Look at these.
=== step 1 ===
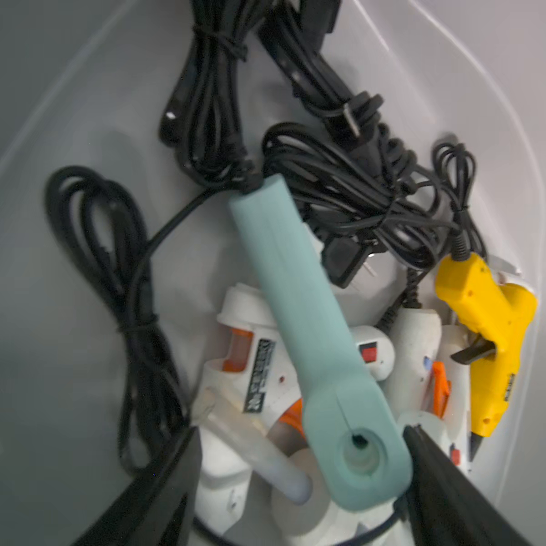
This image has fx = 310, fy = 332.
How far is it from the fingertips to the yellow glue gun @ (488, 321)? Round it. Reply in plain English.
The gap from the gripper tips to the yellow glue gun @ (488, 321) is around 0.17 metres.
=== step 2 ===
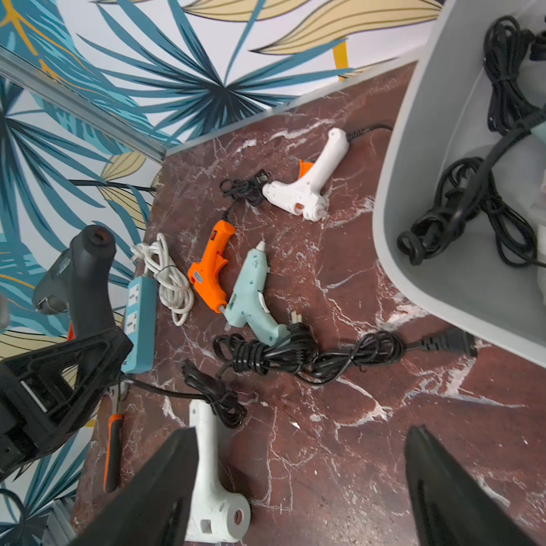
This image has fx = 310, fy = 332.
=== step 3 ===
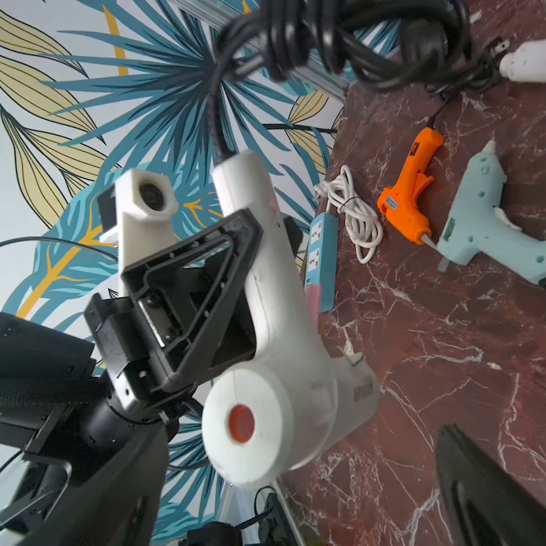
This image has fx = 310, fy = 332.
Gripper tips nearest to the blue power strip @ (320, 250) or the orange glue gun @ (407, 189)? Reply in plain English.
When the blue power strip @ (320, 250) and the orange glue gun @ (407, 189) are compared by distance to the fingertips, the closer is the orange glue gun.
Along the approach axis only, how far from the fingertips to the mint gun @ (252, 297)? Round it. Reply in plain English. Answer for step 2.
The mint gun @ (252, 297) lies ahead of the gripper tips, along the gripper axis, by 0.27 metres.
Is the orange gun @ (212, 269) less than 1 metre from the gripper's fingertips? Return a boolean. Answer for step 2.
True
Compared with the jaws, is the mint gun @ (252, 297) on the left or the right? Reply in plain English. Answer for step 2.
The lateral correction needed for the mint gun @ (252, 297) is to the left.
